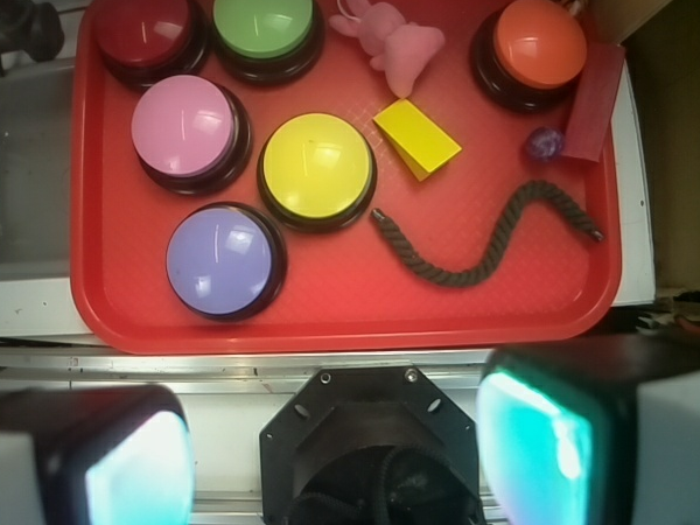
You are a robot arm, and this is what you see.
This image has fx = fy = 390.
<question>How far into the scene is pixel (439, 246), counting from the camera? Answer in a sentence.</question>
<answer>Measured from the camera, pixel (439, 246) is 29.0 cm away.</answer>
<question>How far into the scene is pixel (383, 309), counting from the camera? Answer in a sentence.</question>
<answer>Measured from the camera, pixel (383, 309) is 28.9 cm away.</answer>
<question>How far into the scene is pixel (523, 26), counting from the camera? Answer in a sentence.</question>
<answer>Measured from the camera, pixel (523, 26) is 25.8 cm away.</answer>
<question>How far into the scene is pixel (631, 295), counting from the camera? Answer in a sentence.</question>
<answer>Measured from the camera, pixel (631, 295) is 29.9 cm away.</answer>
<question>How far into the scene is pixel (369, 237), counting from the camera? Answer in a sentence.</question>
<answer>Measured from the camera, pixel (369, 237) is 28.9 cm away.</answer>
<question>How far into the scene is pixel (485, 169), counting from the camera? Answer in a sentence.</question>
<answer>Measured from the camera, pixel (485, 169) is 29.3 cm away.</answer>
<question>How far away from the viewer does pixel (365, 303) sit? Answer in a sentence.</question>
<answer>Pixel (365, 303) is at a depth of 28.9 cm.</answer>
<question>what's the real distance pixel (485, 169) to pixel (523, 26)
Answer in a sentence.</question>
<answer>The vector from pixel (485, 169) to pixel (523, 26) has a length of 10.0 cm.</answer>
